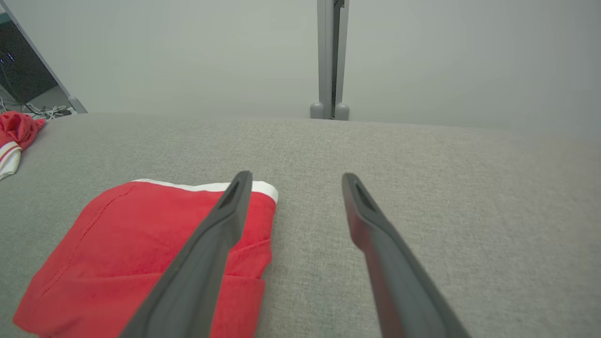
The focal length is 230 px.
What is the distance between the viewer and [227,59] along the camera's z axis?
0.614 meters

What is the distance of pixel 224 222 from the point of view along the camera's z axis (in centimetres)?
7.7

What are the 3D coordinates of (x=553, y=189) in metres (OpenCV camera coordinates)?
(0.269, 0.025, 0.231)

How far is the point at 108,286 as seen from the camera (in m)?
0.139

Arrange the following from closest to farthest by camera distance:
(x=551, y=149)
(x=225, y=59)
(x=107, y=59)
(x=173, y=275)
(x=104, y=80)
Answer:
(x=173, y=275)
(x=551, y=149)
(x=225, y=59)
(x=107, y=59)
(x=104, y=80)

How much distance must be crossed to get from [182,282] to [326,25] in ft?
1.903

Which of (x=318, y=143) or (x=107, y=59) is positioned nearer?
(x=318, y=143)

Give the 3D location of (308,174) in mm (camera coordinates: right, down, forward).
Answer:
(10, 10, 265)

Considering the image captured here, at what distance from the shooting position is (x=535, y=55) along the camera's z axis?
17.54 inches

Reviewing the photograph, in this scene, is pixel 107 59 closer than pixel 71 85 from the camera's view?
Yes

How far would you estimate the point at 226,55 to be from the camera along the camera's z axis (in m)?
0.608

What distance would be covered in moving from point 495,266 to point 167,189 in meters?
0.282

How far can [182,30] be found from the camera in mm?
589

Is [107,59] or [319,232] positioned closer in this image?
[319,232]

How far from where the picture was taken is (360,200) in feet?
0.290

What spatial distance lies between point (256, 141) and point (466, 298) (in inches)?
11.06

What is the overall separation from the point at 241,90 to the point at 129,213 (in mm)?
558

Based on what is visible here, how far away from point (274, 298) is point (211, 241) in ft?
0.417

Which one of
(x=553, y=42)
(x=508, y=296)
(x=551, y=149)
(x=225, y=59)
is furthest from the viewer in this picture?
(x=225, y=59)

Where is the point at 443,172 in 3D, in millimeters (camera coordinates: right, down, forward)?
(162, 7, 258)

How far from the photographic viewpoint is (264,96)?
664 millimetres

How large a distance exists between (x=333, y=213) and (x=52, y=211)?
1.055ft

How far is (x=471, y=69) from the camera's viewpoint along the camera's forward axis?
0.497m
